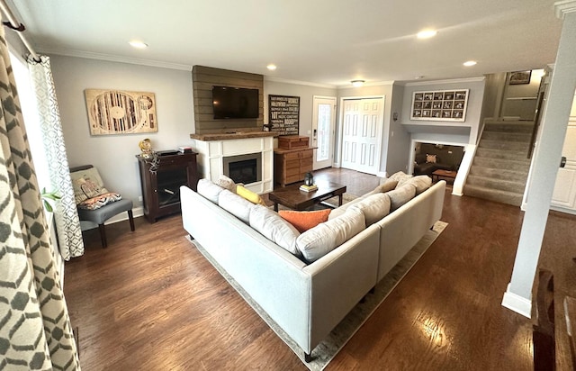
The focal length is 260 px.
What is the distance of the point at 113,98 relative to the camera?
11.9 feet

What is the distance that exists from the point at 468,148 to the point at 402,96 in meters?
1.92

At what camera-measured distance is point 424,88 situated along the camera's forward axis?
5996mm

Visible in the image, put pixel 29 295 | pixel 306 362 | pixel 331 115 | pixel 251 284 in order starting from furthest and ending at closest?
1. pixel 331 115
2. pixel 251 284
3. pixel 306 362
4. pixel 29 295

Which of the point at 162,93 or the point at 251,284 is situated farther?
the point at 162,93

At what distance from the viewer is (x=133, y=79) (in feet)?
12.3

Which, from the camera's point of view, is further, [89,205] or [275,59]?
[275,59]

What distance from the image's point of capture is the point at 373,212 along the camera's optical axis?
230cm

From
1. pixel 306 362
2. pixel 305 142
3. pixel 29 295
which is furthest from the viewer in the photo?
pixel 305 142

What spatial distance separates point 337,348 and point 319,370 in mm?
216

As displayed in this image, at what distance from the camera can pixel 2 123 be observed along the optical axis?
62cm

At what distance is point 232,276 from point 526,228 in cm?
244

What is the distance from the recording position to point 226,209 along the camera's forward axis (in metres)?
2.46

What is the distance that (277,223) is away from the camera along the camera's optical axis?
1.97 meters

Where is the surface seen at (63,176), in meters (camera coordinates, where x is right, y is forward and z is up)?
(-2.37, 2.76, 0.10)

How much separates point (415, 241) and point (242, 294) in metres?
1.92

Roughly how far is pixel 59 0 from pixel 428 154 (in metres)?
8.57

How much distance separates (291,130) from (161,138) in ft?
9.96

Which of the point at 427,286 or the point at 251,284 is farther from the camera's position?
the point at 427,286

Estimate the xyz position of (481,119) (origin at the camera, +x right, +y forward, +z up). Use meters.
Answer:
(4.06, 5.50, 1.39)

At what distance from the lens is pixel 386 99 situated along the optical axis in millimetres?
6199

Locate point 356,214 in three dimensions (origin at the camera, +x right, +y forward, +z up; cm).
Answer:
(56, 212, -24)

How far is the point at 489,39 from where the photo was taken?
8.66 feet
